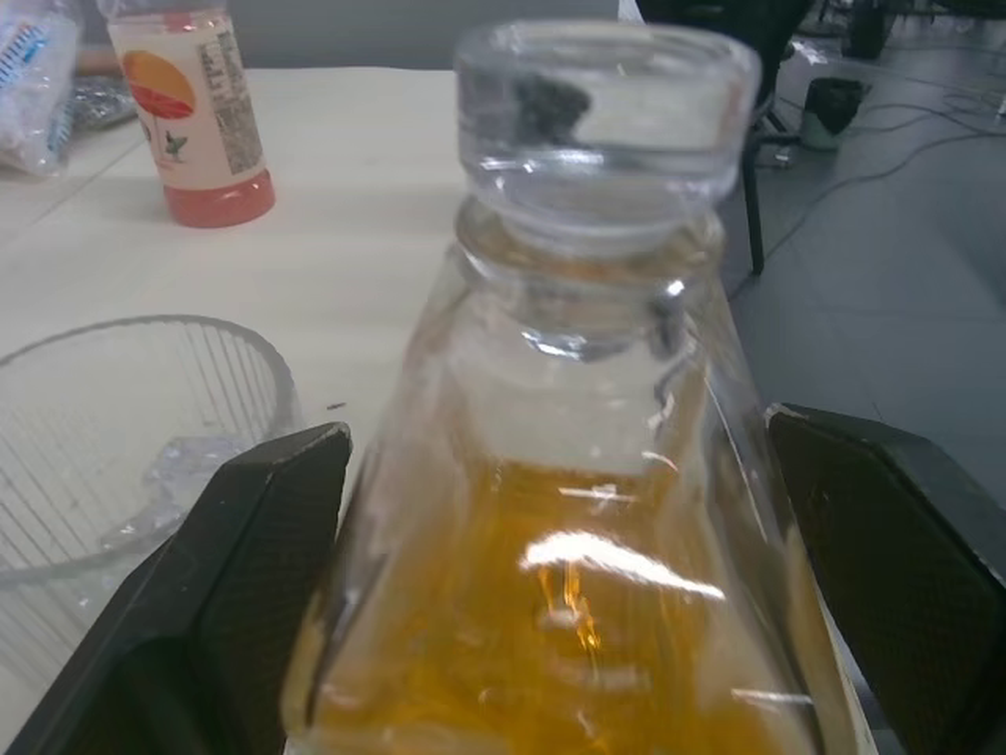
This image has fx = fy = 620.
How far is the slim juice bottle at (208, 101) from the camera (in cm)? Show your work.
Real size ≈ 6.0 cm
Opposite edges: (140, 122), (247, 90)
Apparent size = sqrt((247 - 140)^2 + (122 - 90)^2) = 112 px
Depth = focal length * real size / apparent size = 620 * 6.0 / 112 = 33.2 cm
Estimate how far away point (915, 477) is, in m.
0.07
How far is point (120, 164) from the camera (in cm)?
44.0
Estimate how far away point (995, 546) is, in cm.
5.8
